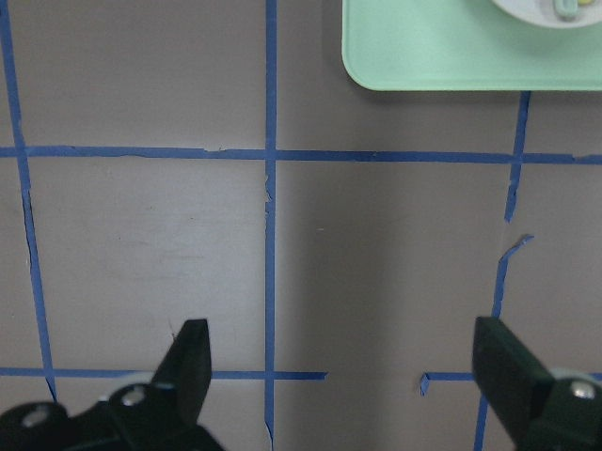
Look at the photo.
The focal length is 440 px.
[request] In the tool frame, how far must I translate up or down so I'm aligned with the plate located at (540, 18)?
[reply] 16.9cm up
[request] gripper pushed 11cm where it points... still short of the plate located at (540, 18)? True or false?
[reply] True
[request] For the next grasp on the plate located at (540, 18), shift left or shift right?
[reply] Right
